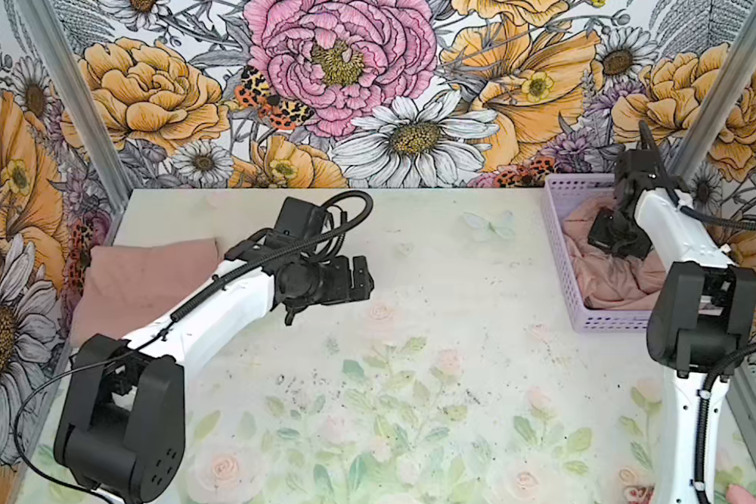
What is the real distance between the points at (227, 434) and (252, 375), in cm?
10.5
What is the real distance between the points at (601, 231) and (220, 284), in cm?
69.5
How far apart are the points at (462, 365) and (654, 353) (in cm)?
34.8
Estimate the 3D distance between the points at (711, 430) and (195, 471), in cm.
69.9
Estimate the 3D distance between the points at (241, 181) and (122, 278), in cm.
33.9
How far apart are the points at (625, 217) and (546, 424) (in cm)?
34.9
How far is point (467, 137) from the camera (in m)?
1.170
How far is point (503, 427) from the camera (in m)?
0.908
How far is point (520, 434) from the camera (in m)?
0.904
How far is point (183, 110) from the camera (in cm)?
111.8
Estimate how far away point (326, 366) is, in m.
0.974
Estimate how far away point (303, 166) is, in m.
1.226
